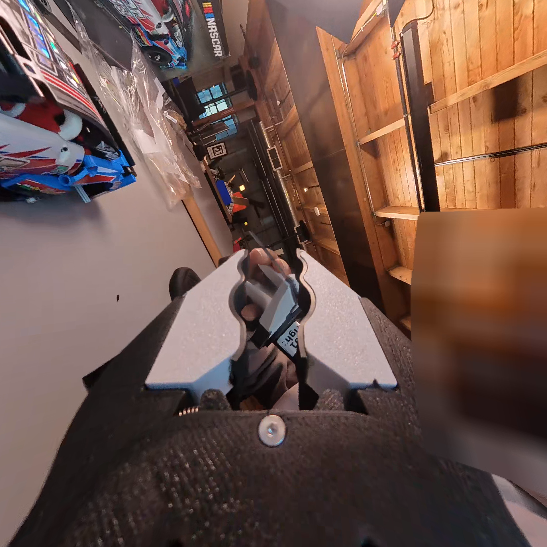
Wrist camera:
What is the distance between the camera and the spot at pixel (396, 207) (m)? 3.98m.
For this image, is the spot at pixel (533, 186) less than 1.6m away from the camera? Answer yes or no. No.
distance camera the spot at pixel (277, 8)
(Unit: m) 3.30m.
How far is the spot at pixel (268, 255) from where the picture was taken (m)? 0.22m.
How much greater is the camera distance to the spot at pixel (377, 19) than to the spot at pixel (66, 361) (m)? 2.63m.
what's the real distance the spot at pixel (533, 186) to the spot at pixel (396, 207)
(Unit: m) 1.92m.
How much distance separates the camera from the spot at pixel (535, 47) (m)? 1.76m.
